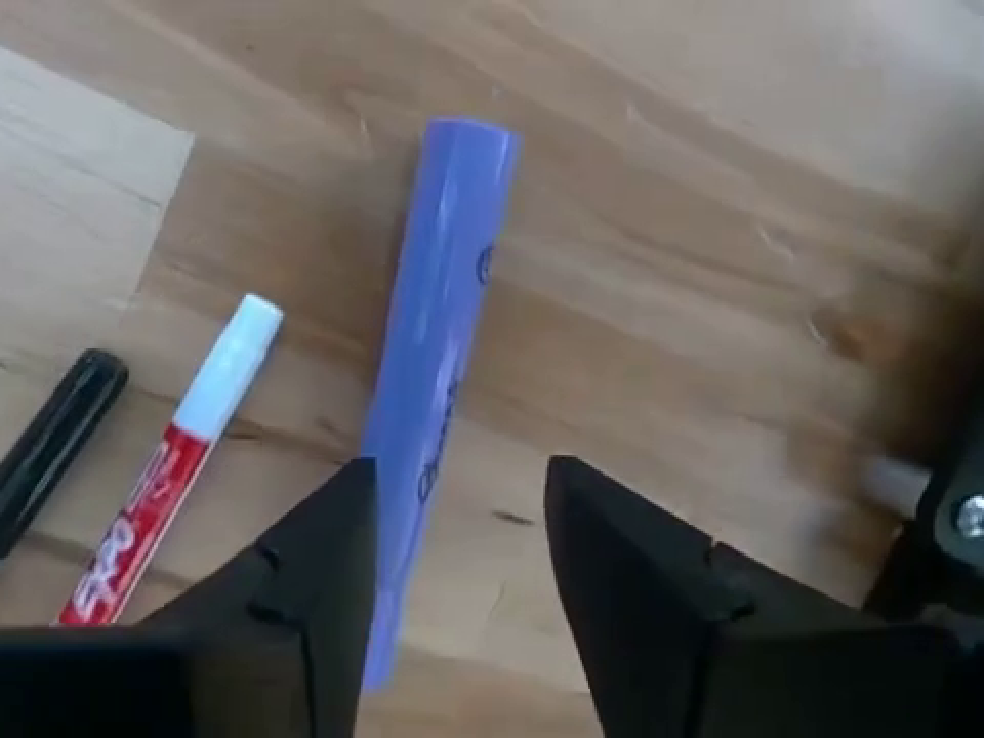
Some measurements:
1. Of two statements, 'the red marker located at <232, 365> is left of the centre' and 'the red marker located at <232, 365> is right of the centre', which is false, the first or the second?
the second
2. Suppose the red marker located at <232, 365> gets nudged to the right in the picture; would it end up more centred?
yes
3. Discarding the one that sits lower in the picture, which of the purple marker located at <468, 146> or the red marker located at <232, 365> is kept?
the purple marker
